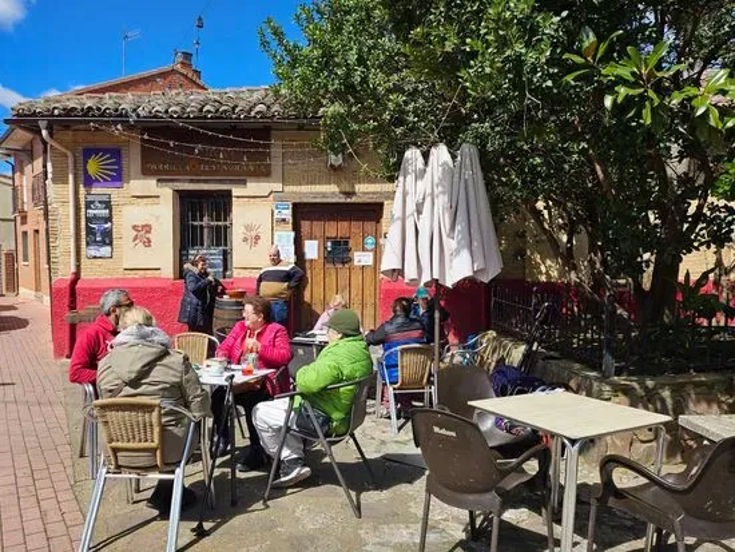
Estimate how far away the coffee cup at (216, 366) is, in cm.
464.8
